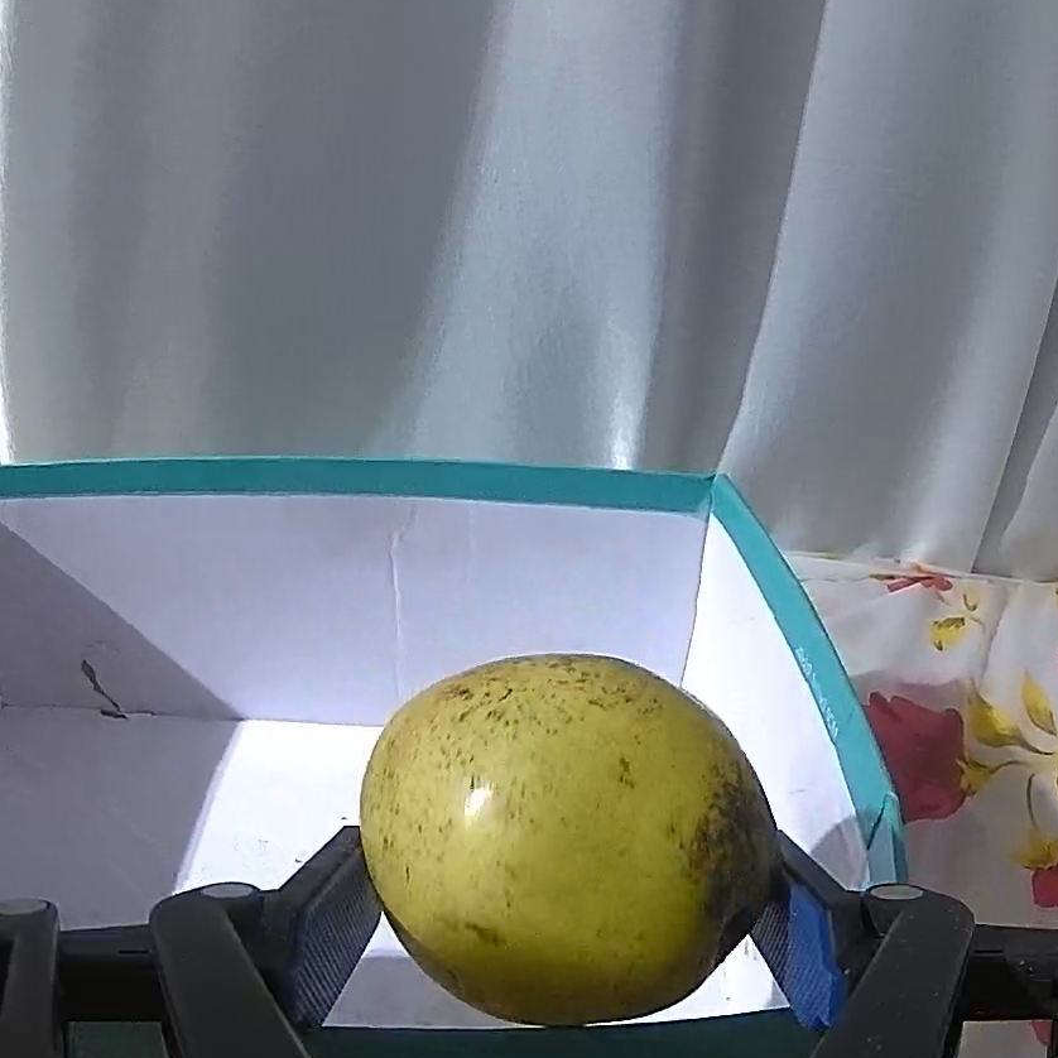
Next: the speckled yellow-green fruit at pixel 570,832 or the cloth at pixel 927,154, which is closer to the camera?
speckled yellow-green fruit

Width across the speckled yellow-green fruit at pixel 570,832, please. (Unit: centimetres) Leave out the unit.
5.3

